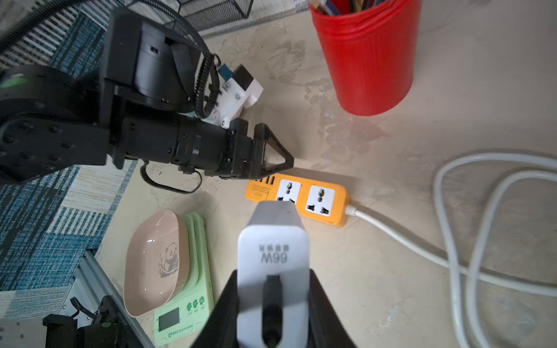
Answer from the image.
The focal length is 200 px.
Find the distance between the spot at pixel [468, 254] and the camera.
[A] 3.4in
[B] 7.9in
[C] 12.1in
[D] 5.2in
B
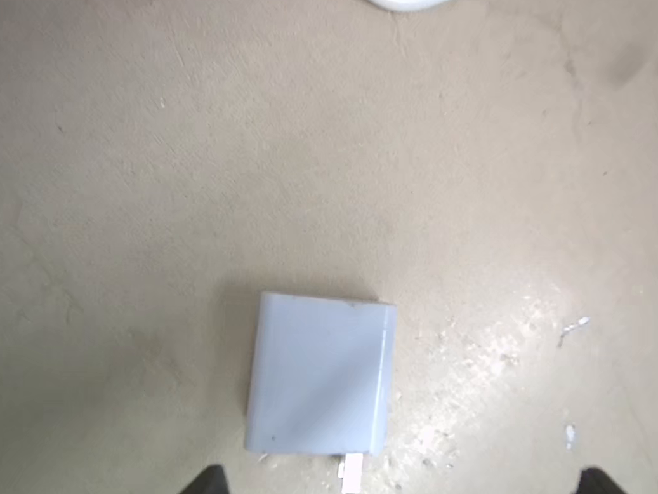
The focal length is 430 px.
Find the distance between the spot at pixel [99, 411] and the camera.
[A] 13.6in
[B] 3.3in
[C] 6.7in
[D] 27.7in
C
